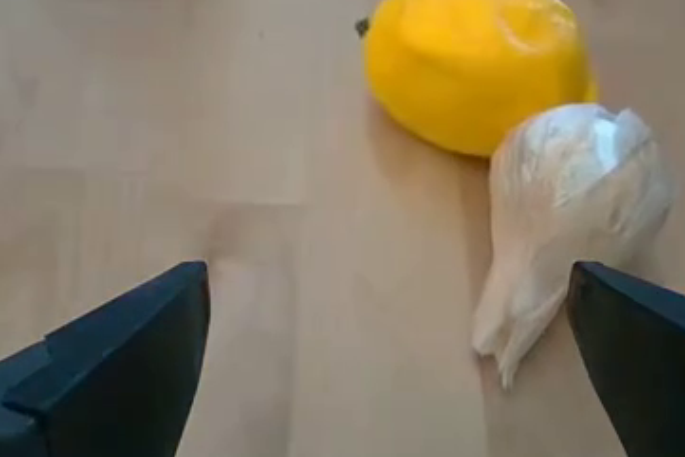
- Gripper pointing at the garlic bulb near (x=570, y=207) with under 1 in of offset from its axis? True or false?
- False.
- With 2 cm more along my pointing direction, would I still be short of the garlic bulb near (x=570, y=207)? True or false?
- True.
